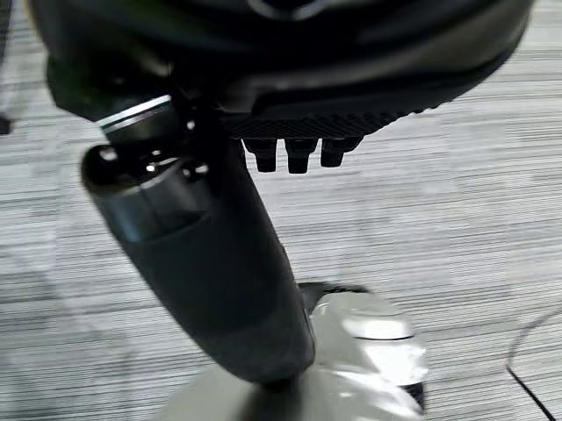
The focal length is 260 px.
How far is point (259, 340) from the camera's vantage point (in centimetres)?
8.7

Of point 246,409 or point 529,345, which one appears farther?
point 529,345

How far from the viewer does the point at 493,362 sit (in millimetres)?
584

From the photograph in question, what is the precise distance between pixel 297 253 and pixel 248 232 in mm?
569

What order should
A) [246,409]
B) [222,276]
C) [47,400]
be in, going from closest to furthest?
[222,276] < [246,409] < [47,400]

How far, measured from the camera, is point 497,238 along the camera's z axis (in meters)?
0.641

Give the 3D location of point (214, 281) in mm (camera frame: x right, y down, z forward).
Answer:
(-16, 15, 63)

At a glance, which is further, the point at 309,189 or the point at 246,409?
the point at 309,189

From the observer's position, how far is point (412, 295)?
61.0 centimetres

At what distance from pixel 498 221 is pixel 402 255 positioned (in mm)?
259

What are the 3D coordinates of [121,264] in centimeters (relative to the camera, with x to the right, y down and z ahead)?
(-36.8, 10.4, 61.7)

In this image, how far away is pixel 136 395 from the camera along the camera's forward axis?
558mm

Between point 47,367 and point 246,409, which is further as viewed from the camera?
point 47,367

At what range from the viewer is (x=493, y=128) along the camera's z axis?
706 mm

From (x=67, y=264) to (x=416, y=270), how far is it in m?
0.811

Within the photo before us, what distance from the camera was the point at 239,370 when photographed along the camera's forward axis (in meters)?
0.100

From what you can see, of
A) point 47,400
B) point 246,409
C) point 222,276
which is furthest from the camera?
point 47,400

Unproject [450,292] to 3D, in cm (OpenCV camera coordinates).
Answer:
(39.1, 16.8, 61.2)

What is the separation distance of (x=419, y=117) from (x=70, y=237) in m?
0.926

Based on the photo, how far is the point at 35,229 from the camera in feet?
2.069

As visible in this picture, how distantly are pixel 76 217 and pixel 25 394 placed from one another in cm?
39.1

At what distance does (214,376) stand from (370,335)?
174 millimetres

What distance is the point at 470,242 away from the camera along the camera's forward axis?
2.090ft
